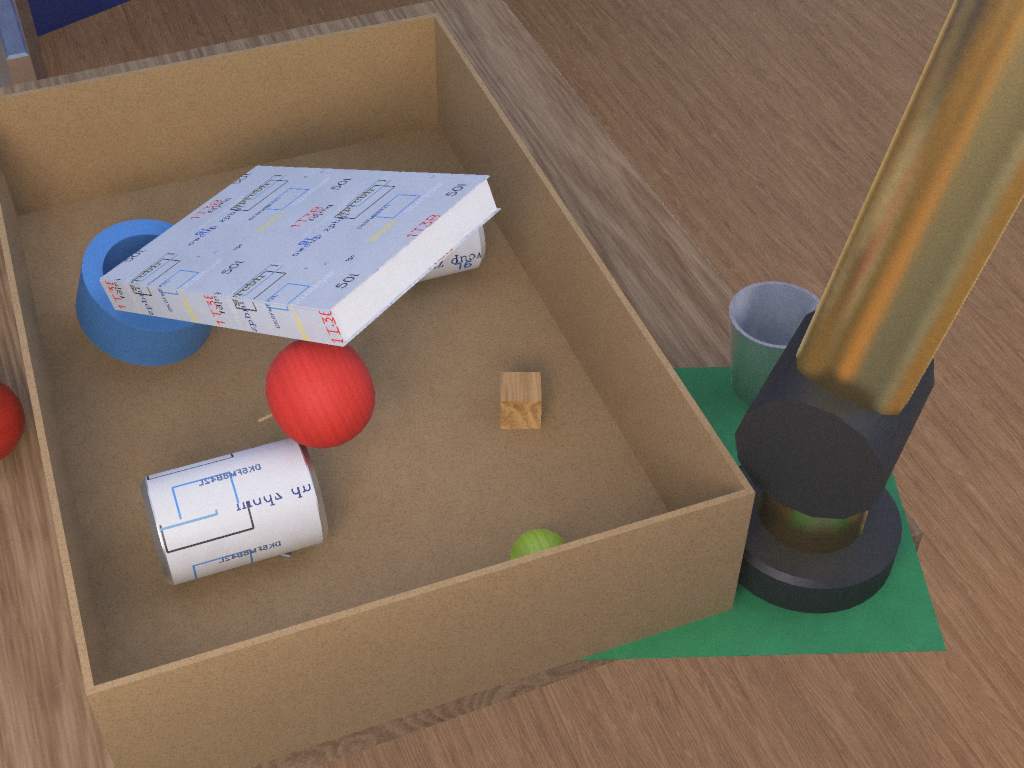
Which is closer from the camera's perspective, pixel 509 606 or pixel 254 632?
pixel 509 606

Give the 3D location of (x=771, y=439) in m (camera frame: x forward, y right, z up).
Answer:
(0.831, 0.157, -0.034)

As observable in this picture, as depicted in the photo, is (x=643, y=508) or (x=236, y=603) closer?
(x=236, y=603)

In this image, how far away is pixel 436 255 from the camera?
91.1 cm

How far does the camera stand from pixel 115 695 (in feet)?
2.419

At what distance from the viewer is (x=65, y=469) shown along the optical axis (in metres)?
0.961

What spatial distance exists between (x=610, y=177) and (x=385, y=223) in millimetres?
382

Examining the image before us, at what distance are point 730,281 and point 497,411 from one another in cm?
159.1

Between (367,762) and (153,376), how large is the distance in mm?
948

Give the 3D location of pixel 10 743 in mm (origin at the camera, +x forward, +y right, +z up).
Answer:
(843, -308, -221)

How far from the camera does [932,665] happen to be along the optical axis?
1.968 m

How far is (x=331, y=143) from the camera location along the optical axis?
4.177 ft

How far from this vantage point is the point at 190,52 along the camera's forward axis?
140.1cm

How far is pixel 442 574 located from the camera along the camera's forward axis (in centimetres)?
93.1

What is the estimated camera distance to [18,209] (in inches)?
47.27

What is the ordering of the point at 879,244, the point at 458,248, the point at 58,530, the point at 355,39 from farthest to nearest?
the point at 355,39, the point at 458,248, the point at 58,530, the point at 879,244

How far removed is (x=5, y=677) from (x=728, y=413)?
54.2 cm
